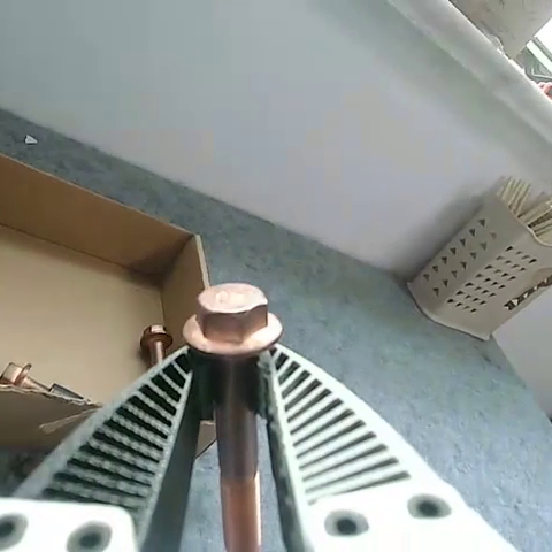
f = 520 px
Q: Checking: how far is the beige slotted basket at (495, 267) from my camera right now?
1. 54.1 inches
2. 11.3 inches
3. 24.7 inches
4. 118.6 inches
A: 3. 24.7 inches
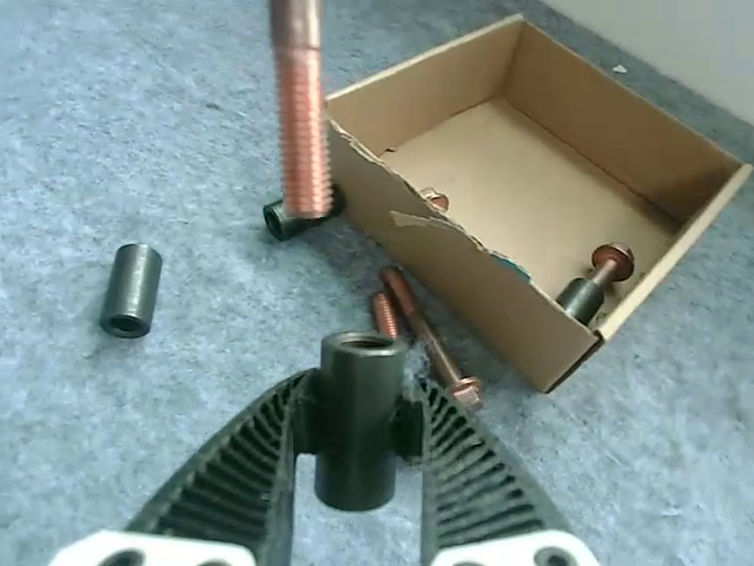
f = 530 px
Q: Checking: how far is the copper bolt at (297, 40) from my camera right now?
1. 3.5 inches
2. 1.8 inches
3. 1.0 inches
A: 1. 3.5 inches
